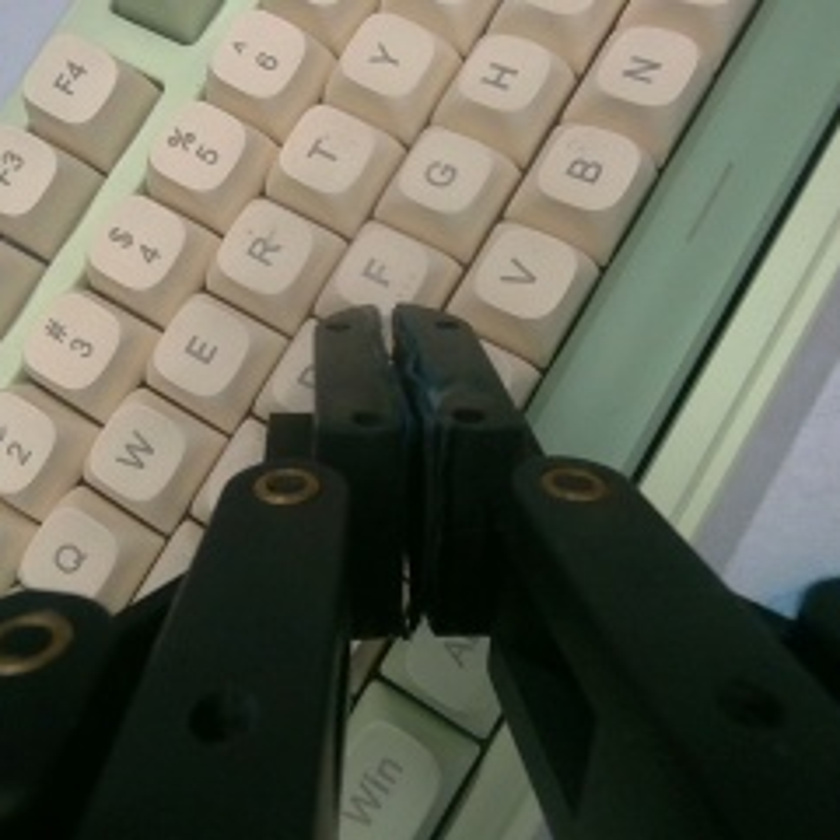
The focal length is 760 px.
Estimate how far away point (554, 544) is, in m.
0.072
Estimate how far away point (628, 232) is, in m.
0.146
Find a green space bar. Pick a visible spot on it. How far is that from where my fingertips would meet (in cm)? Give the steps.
Where the fingertips would meet: pixel (380, 387), depth ≈ 10.8 cm
Green space bar: pixel (722, 211), depth ≈ 14.0 cm
Forward = object depth - fingertip depth = 14.0 - 10.8 = 3.2 cm
Right of the fingertips ≈ 6.5 cm
Down from the fingertips ≈ -3.4 cm
Straight-line distance = √(forward² + right² + down²) = √(3.2² + 6.5² + (-3.4)²) = 8.0 cm
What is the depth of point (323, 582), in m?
0.067
